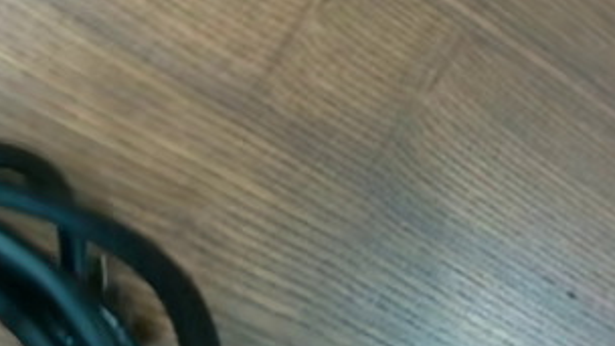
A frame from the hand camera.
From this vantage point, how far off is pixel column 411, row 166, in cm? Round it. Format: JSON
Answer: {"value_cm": 17}
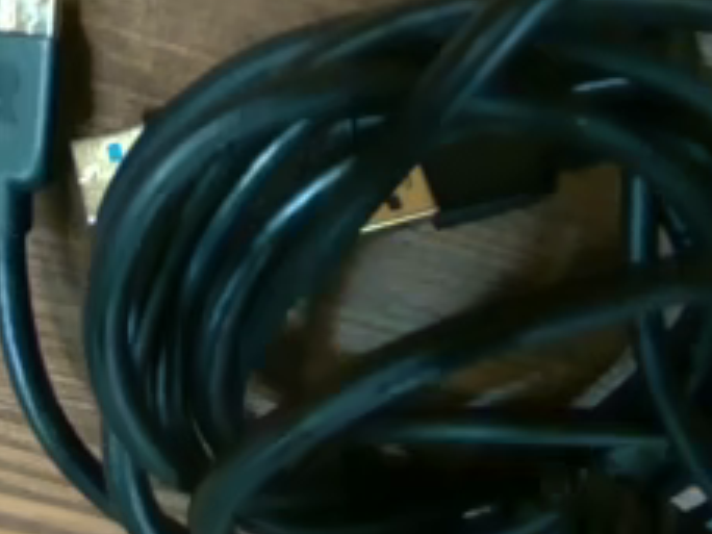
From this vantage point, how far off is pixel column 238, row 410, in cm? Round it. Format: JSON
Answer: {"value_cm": 14}
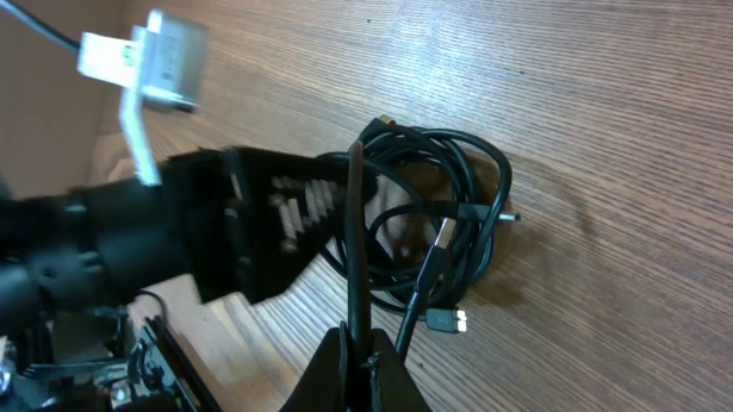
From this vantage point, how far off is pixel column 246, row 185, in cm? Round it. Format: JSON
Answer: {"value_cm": 16}
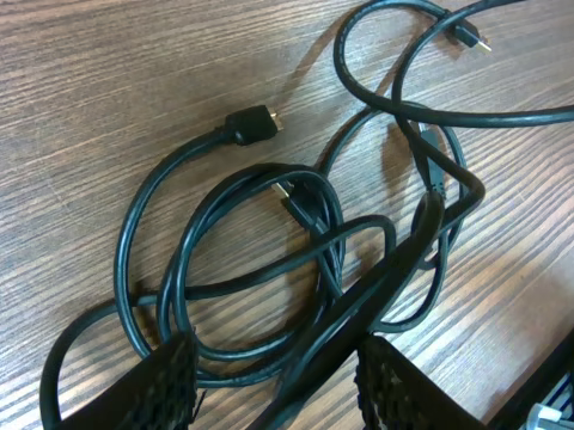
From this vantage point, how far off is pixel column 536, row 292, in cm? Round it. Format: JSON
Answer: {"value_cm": 33}
